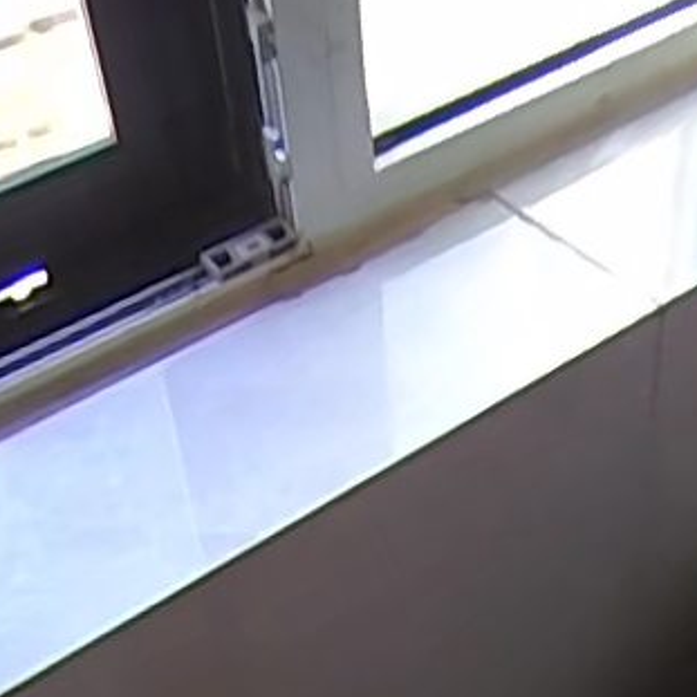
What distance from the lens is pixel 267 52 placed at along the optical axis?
0.646 m

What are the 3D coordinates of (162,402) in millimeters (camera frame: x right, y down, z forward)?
(-89, 26, 640)

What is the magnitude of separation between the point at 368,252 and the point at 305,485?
17.2cm

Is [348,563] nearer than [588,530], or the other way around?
[348,563]

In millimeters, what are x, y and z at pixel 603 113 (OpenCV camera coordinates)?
(146, -134, 784)

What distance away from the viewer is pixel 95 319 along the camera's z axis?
2.174ft

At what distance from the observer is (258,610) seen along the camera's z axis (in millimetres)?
605

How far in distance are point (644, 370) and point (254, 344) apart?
0.197 metres

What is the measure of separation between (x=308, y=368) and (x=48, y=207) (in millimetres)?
168

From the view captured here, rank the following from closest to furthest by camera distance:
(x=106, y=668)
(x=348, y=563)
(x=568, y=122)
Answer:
(x=106, y=668) → (x=348, y=563) → (x=568, y=122)

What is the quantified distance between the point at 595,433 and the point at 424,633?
14.0 cm

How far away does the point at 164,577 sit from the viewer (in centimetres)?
55.6

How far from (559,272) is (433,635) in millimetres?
217

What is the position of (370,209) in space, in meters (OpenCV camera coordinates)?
(0.012, -0.073, 0.718)

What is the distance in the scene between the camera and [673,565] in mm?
818

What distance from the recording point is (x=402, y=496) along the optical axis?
0.613 m

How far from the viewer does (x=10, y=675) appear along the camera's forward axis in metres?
0.521

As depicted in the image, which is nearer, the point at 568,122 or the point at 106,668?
the point at 106,668

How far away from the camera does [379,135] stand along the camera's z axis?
0.721 metres

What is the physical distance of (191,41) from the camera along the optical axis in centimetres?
70.8

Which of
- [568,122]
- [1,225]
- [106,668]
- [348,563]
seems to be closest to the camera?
[106,668]

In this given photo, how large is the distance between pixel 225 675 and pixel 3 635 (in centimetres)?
12.9

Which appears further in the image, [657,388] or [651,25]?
[651,25]
